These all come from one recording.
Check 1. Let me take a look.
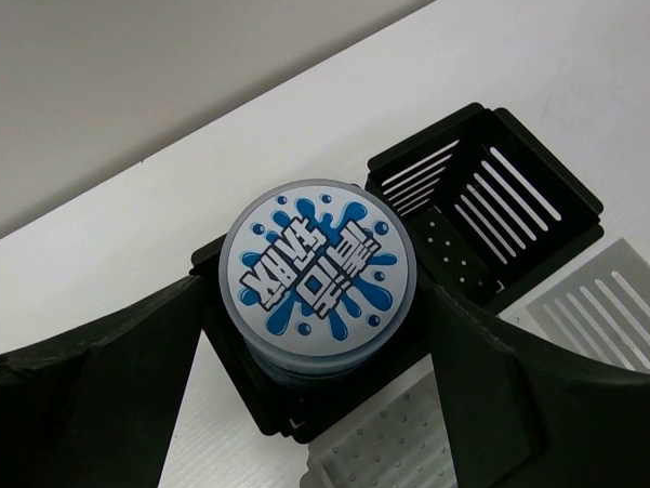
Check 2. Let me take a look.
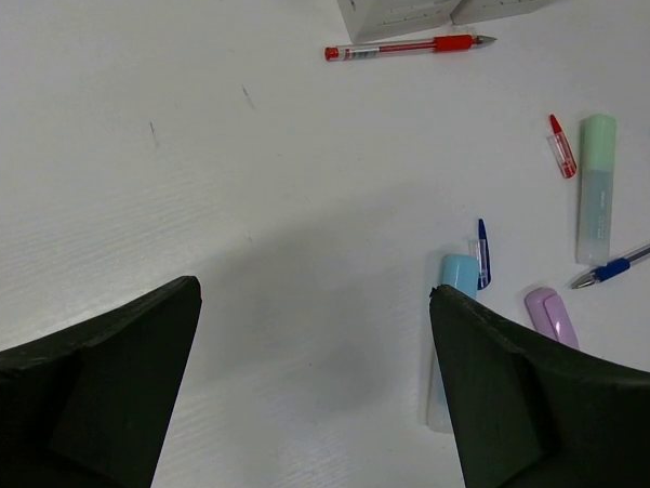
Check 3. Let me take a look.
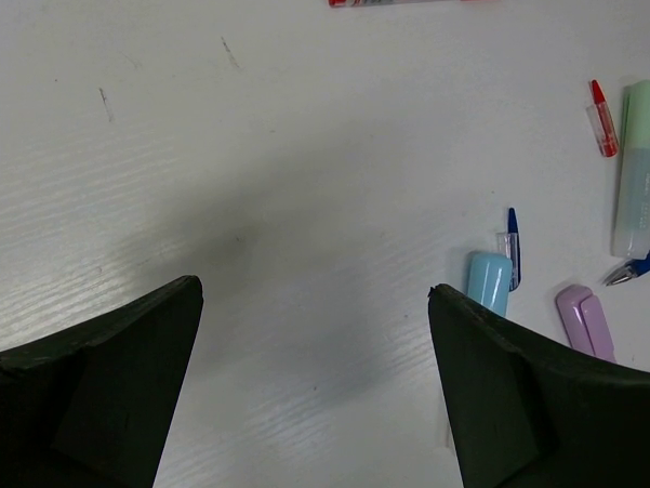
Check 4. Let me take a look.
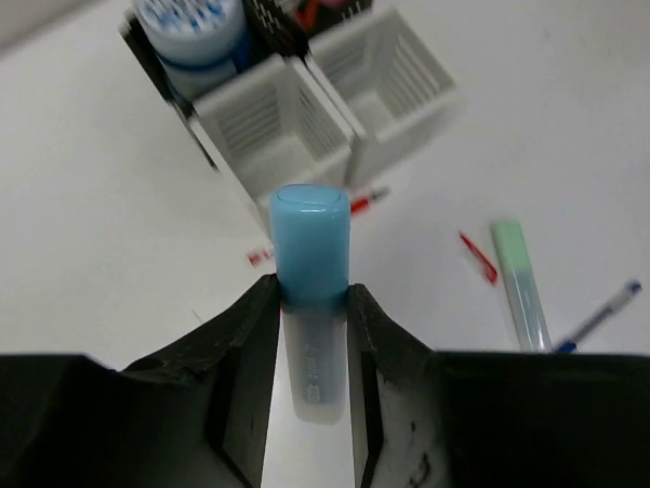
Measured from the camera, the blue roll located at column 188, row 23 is 25.1 centimeters away.
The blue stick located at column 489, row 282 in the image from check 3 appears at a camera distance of 23.8 centimeters.
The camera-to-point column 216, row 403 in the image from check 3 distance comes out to 21.3 centimeters.
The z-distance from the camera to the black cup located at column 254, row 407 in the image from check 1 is 15.2 centimeters.
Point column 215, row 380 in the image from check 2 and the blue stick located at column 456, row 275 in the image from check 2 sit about 16.9 centimeters from each other.
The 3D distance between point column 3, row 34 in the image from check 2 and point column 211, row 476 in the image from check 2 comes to 29.1 centimeters.
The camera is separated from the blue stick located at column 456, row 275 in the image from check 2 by 28.4 centimeters.
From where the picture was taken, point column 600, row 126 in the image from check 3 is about 27.8 centimeters away.
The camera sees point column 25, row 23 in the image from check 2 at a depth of 25.6 centimeters.
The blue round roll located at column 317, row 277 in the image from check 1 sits 13.6 centimeters from the camera.
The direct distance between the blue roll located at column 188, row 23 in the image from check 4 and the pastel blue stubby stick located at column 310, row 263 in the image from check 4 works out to 19.7 centimeters.
